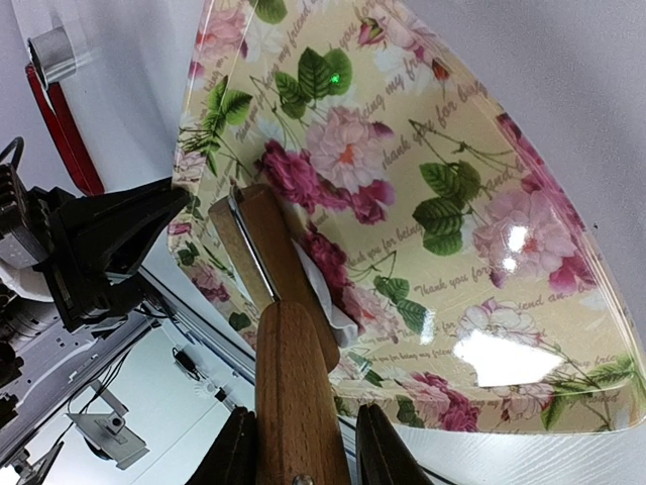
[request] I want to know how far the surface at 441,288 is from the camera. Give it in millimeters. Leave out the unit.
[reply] 116
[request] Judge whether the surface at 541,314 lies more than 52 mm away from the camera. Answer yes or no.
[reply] Yes
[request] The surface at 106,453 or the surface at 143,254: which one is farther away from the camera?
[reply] surface at 106,453
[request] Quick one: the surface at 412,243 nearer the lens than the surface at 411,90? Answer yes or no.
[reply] No
